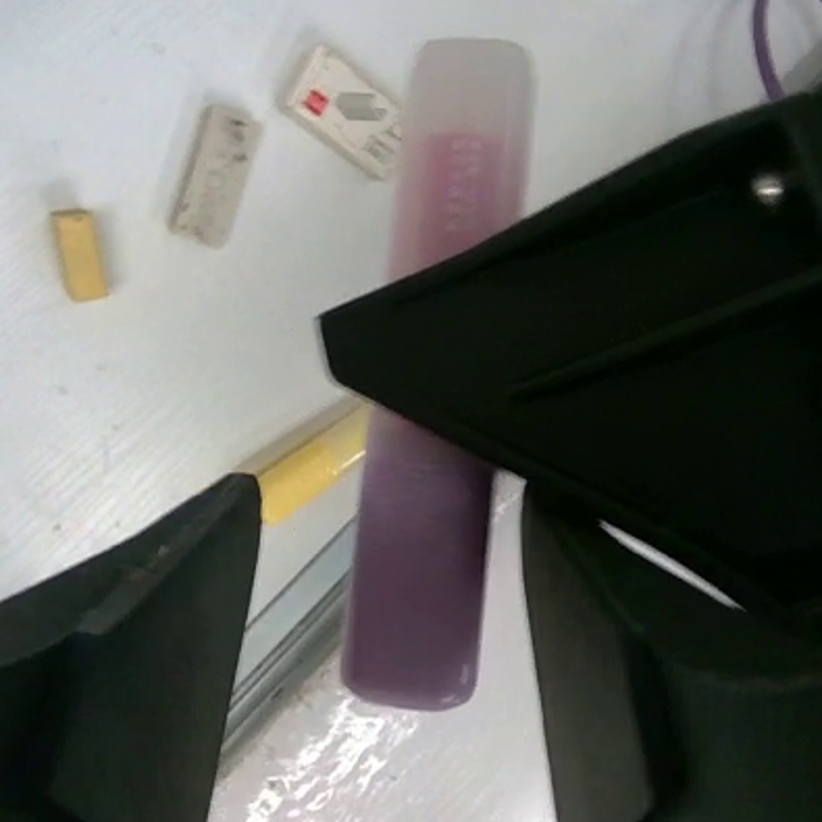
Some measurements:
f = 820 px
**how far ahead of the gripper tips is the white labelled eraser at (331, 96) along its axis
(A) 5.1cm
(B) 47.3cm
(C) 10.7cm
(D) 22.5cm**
D

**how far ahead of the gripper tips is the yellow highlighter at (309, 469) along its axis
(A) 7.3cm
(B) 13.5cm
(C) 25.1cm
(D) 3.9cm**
B

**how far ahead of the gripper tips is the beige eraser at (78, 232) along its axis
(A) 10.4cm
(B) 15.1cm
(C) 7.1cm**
B

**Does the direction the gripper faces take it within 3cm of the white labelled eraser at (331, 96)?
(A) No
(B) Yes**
A

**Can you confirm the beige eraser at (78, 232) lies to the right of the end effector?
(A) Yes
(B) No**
B

